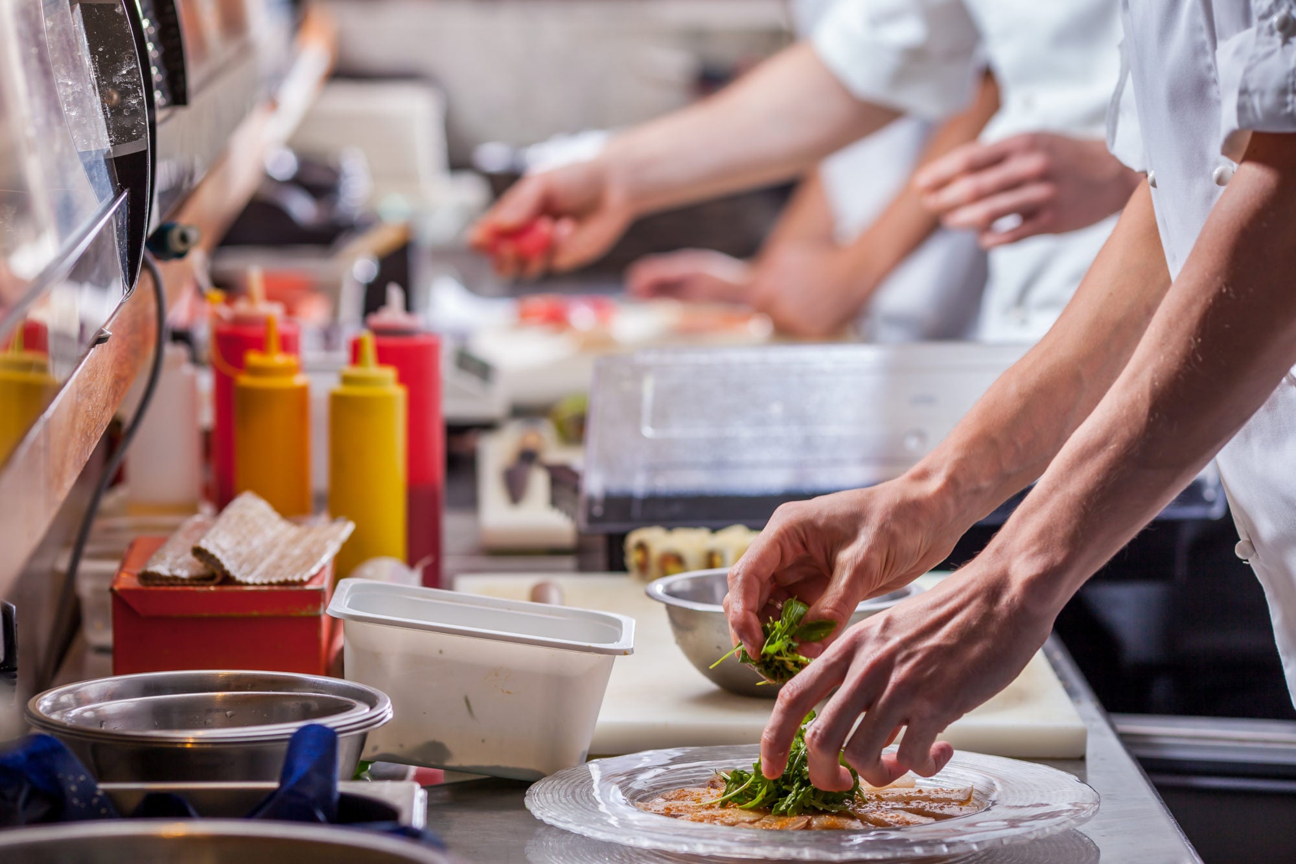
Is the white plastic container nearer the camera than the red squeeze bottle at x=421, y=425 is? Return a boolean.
true
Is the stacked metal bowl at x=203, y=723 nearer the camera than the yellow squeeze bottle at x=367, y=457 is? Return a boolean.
true
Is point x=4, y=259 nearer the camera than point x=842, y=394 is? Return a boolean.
true
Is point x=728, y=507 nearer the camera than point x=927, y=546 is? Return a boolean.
false
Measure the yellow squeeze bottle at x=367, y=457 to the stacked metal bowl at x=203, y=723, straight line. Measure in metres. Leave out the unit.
0.43
